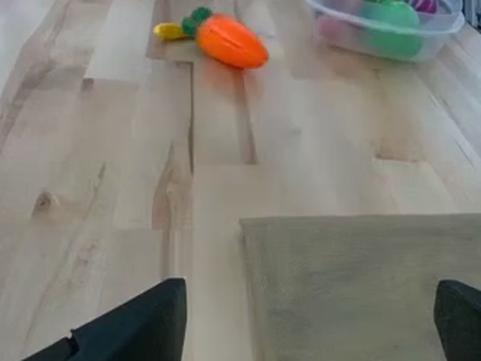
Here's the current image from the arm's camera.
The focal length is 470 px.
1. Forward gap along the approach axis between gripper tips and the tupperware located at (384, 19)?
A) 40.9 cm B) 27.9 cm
A
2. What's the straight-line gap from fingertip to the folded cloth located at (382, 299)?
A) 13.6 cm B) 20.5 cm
A
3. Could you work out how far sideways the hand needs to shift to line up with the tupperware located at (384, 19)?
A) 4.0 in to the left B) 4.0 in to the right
B
